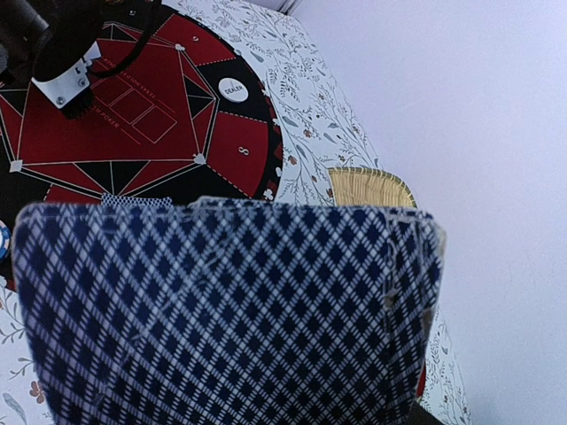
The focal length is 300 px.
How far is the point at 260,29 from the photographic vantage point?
540 millimetres

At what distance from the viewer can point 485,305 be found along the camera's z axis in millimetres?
425

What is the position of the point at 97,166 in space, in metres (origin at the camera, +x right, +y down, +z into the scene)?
(-0.186, -0.044, 0.256)

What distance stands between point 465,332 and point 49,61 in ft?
2.134

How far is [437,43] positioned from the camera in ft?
1.440

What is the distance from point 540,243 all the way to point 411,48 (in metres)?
0.411

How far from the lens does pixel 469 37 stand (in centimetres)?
39.1

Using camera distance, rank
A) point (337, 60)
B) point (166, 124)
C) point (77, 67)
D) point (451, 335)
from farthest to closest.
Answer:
1. point (337, 60)
2. point (451, 335)
3. point (166, 124)
4. point (77, 67)

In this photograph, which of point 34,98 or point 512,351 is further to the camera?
point 512,351

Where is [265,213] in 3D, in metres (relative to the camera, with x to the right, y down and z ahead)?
(-0.003, 0.001, 0.049)

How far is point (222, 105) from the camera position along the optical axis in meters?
0.386

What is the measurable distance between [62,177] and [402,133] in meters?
0.534

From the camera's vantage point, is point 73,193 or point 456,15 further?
point 456,15

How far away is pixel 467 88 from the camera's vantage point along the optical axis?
0.416 metres

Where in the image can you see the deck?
(230,310)

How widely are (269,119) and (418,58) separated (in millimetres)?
310

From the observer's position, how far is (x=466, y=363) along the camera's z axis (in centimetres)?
44.9

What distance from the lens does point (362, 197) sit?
1.496 ft
